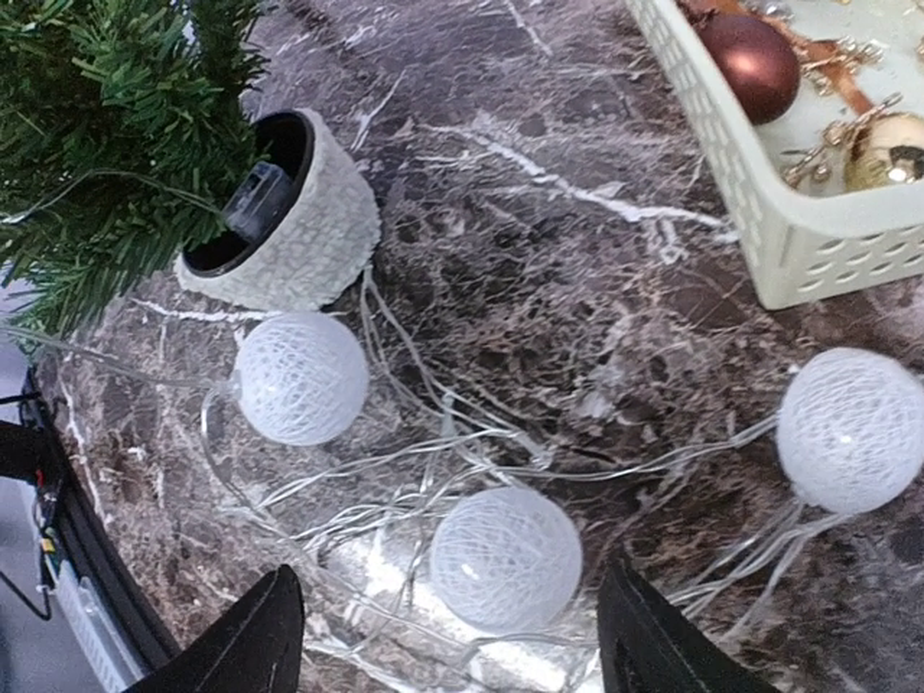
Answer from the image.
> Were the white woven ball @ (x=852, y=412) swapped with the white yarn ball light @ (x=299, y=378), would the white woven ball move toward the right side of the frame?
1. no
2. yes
1
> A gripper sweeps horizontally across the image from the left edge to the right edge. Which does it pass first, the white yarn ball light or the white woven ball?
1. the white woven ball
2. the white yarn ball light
2
